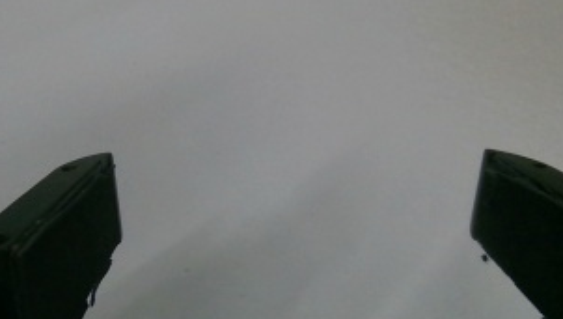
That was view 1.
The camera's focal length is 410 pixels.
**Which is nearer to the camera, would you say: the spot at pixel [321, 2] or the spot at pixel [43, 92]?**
That's the spot at pixel [43, 92].

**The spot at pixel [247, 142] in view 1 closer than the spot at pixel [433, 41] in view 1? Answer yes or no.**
yes

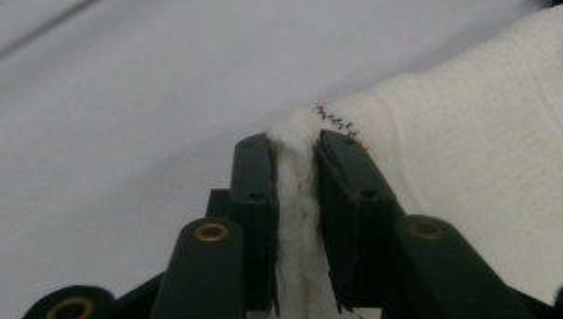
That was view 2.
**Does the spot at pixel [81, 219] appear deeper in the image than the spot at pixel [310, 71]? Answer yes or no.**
no

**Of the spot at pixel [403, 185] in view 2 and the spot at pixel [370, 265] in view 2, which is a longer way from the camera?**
The spot at pixel [403, 185] in view 2, it's more distant.

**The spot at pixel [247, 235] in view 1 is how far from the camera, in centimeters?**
Somewhere near 13.9 centimetres.

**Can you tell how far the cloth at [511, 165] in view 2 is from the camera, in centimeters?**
Close to 11.6 centimetres.

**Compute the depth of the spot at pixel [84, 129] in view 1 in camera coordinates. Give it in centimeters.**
Around 15.2 centimetres.

